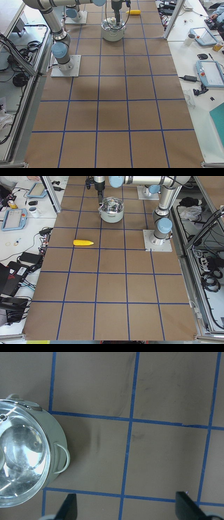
Operator: Which way should you move, and how far in each direction, so you point directly at the pot seen at [52, 446]? Answer in inches. Answer in JSON. Count left and up as positive.
Robot: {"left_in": 5.8, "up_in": 0.6}
